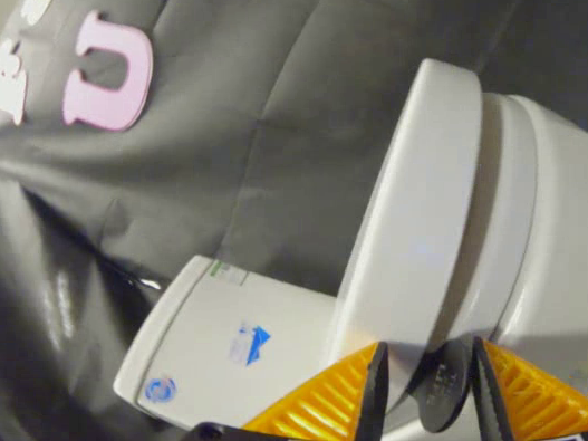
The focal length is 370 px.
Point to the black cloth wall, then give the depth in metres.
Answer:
[292, 68], 0.658 metres

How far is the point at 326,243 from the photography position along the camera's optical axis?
0.795m

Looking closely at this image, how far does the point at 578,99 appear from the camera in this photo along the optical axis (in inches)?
20.51

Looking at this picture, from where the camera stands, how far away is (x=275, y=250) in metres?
0.837

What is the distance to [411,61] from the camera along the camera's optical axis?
59.0 cm

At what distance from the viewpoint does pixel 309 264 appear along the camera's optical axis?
829mm

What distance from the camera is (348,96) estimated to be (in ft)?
2.136

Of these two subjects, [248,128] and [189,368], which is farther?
[248,128]

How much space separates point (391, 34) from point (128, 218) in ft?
2.639

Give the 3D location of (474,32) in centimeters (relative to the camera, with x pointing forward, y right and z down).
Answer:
(53.2, 30.1, -40.5)

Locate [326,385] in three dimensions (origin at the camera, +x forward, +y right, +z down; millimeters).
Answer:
(109, 6, 61)

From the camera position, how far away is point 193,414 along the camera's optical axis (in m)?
0.401

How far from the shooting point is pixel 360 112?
65.8 centimetres

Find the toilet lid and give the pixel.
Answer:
(415, 202)

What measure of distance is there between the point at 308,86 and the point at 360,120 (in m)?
0.128

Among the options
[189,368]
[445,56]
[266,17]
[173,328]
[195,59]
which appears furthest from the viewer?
[195,59]

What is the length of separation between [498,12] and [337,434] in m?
0.748

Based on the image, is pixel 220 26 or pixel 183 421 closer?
pixel 183 421

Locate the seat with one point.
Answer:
(499, 213)

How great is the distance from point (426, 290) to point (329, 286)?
72.8 centimetres
